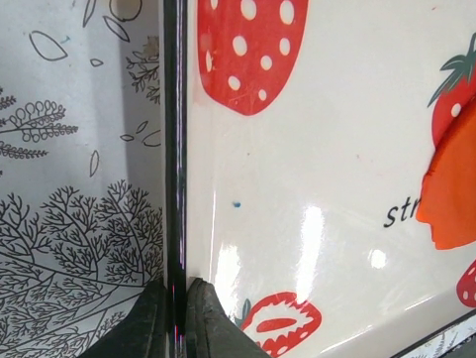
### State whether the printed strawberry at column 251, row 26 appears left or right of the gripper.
Right.

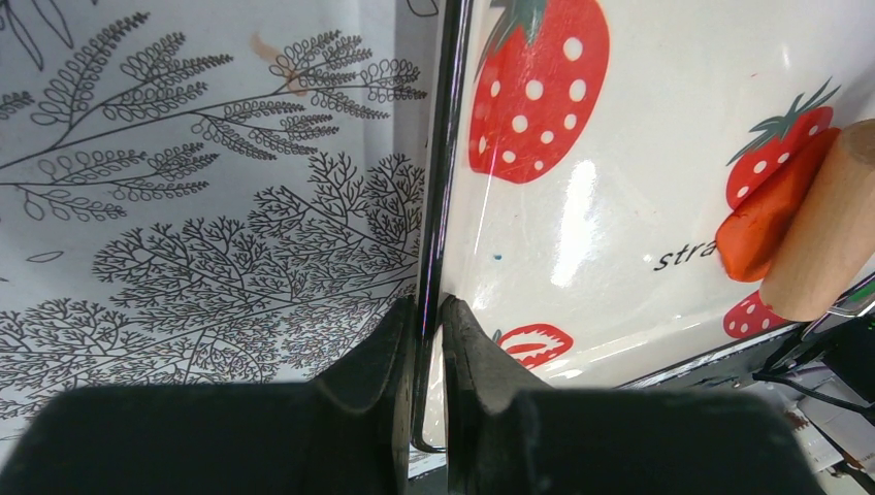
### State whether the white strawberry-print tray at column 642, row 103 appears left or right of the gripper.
Right.

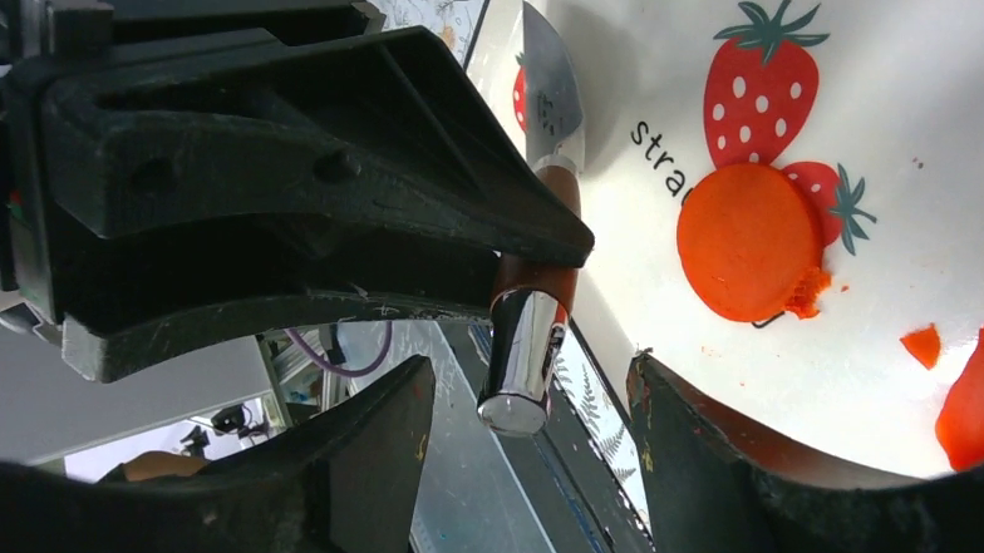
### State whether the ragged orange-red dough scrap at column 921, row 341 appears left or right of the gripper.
Right.

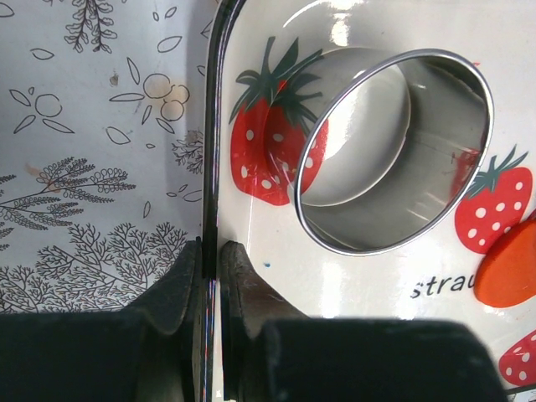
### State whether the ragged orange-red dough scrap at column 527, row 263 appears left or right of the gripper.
Right.

